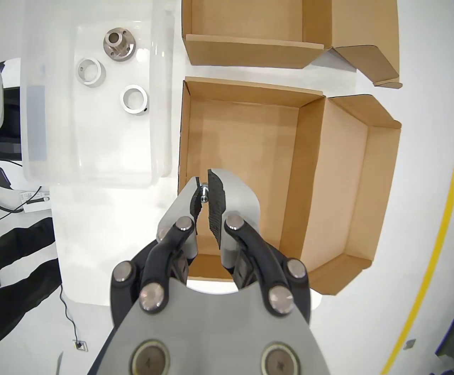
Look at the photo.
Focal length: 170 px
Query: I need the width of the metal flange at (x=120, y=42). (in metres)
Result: 0.055 metres.
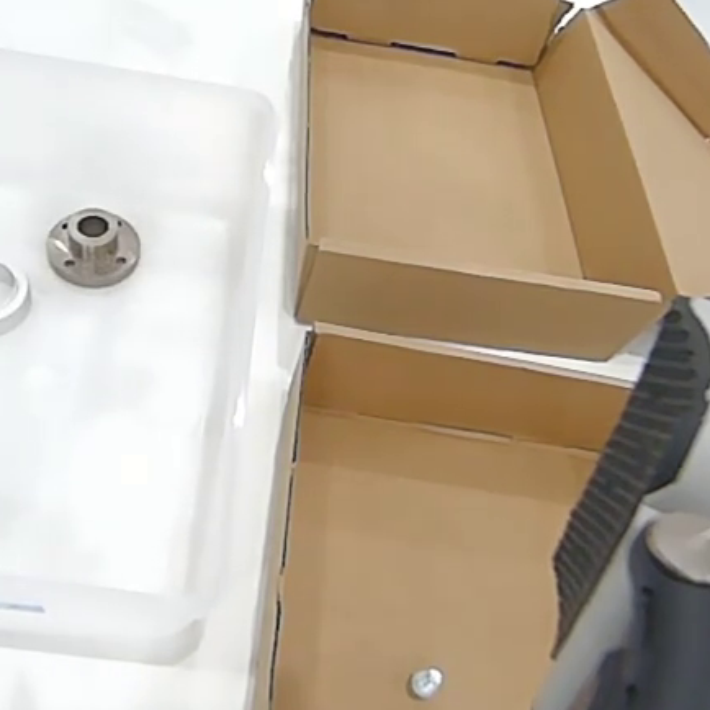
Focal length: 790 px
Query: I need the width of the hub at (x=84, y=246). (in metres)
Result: 0.055 metres.
